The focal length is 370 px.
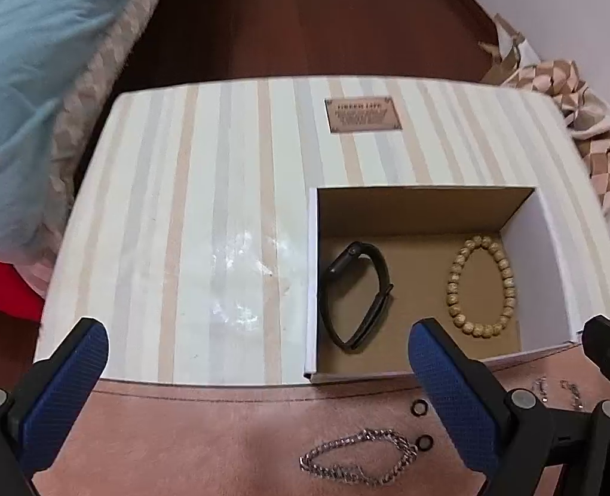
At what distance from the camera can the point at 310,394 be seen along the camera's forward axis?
0.831 ft

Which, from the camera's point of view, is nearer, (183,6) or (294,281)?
(294,281)

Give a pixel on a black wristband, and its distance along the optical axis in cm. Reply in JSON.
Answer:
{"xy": [356, 296], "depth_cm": 28.2}

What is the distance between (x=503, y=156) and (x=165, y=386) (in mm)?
383

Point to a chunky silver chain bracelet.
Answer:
[358, 457]

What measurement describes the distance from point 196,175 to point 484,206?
0.257m

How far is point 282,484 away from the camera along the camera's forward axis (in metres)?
0.224

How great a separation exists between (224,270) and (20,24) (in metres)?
0.397

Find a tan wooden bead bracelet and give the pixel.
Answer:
(482, 287)

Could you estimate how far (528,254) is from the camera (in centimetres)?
25.4

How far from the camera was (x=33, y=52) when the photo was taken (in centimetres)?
28.6

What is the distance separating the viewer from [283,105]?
0.369 metres

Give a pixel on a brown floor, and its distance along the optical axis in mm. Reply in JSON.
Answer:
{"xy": [438, 32], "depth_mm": 1136}

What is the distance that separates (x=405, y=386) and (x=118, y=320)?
9.23 inches

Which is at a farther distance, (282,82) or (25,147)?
(282,82)

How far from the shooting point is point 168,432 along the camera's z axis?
239 mm

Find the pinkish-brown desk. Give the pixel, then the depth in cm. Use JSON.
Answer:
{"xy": [206, 478], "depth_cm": 22.5}

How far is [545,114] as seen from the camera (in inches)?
14.42

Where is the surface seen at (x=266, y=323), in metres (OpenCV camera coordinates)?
(-0.028, 0.058, 0.276)

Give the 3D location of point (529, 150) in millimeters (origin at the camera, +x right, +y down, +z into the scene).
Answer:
(253, -99, 342)

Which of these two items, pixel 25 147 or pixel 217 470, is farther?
pixel 25 147

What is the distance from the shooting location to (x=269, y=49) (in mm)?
1094
